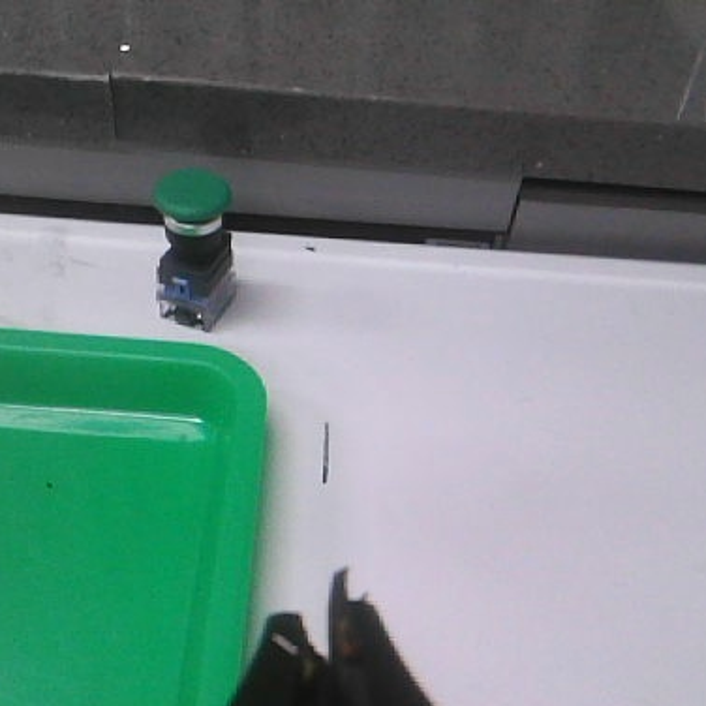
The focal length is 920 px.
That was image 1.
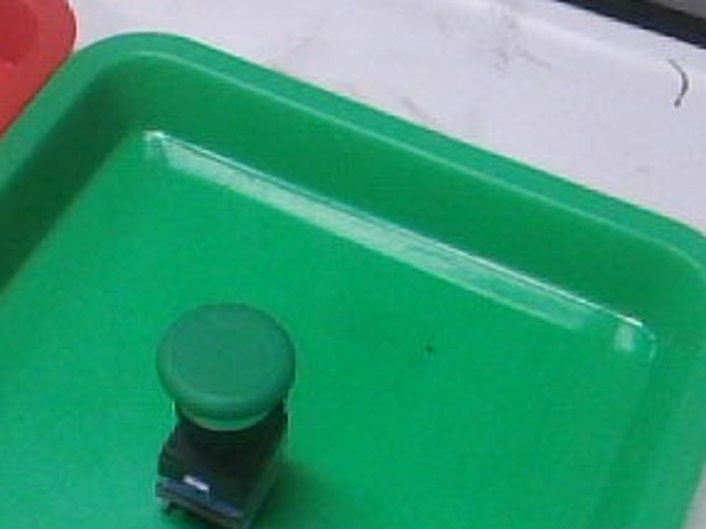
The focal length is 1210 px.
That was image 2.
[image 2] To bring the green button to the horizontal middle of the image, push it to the right.
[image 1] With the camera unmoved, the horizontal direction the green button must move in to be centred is right.
